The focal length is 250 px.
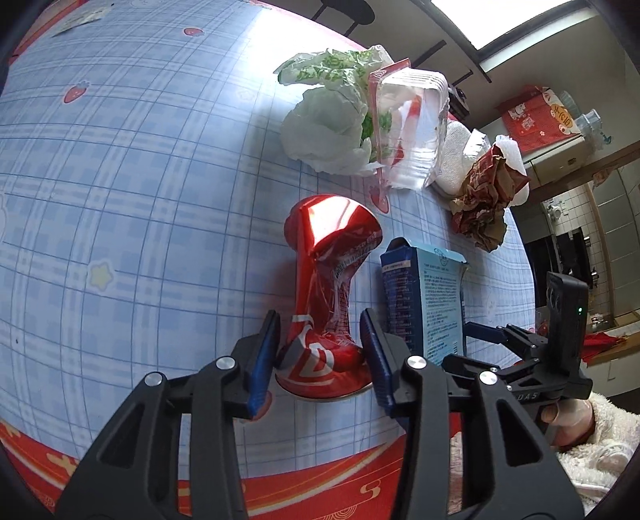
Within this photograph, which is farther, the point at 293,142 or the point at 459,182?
the point at 459,182

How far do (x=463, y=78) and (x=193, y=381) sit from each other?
1891 mm

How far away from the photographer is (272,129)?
0.192 m

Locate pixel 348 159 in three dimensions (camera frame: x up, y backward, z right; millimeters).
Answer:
(69, -164, 20)

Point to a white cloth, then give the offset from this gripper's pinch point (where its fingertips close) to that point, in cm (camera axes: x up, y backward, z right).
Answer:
[452,160], offset (17.6, -17.7, 19.5)

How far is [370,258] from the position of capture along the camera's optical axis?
0.689 ft

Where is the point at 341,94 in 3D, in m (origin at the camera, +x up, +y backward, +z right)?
(0.103, -0.132, 0.013)

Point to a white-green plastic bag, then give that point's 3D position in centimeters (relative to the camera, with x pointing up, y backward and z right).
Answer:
(328, 116), at (9.4, -14.7, 0.5)

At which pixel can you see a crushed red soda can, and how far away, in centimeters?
(326, 288), 11.5 centimeters

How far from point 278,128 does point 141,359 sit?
0.205 meters

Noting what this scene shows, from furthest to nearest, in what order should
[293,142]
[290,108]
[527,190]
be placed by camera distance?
1. [527,190]
2. [290,108]
3. [293,142]

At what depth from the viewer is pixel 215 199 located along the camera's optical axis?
0.494ft

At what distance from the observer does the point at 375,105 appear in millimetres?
157

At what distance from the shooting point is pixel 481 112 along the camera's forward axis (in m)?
1.389

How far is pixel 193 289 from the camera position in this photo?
130mm

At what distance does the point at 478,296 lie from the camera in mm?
315

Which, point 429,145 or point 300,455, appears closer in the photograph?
point 300,455

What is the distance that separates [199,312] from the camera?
12.9 centimetres

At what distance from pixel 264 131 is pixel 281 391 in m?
0.200

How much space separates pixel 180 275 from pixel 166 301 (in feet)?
0.059
